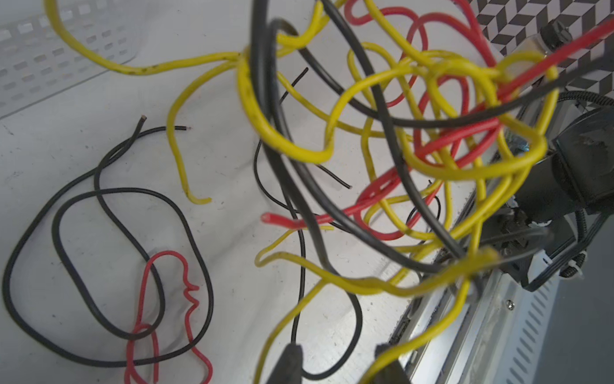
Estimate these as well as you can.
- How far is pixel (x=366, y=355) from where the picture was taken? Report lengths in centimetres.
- 24.3 centimetres
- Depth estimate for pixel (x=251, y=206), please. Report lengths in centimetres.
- 26.1 centimetres
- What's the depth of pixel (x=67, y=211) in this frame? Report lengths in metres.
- 0.221 metres
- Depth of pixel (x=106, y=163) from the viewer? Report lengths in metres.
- 0.238 metres
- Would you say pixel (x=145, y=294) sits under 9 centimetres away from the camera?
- no
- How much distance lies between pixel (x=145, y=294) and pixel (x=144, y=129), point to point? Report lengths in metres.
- 0.126 metres
